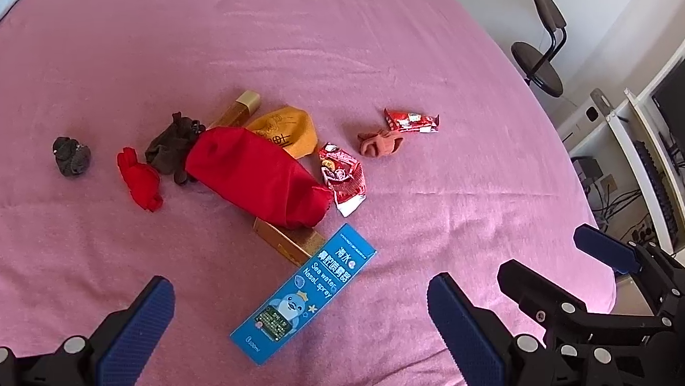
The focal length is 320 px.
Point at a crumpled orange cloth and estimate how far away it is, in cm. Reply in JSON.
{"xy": [286, 133], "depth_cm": 43.4}
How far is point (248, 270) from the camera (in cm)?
38.2
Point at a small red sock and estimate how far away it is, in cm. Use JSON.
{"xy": [137, 179], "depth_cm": 37.1}
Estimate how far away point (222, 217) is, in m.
0.41
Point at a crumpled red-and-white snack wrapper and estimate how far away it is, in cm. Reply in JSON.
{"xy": [343, 176], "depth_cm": 44.1}
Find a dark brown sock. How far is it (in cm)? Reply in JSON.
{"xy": [171, 150], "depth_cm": 41.5}
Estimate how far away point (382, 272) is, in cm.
40.7
